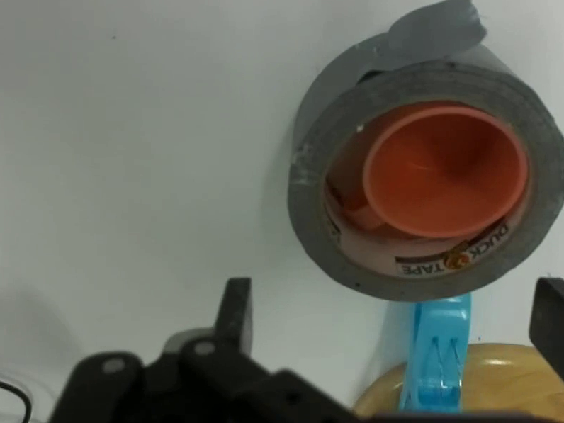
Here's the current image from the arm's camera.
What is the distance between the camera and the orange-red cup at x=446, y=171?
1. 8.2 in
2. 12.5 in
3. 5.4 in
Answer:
1. 8.2 in
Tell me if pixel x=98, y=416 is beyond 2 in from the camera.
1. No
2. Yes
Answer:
2. Yes
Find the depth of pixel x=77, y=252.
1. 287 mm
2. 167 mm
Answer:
1. 287 mm
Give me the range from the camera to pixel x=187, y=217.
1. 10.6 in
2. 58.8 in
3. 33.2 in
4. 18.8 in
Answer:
1. 10.6 in
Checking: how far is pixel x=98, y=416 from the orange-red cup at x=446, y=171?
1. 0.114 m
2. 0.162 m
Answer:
2. 0.162 m
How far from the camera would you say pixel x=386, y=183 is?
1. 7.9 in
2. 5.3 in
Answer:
1. 7.9 in
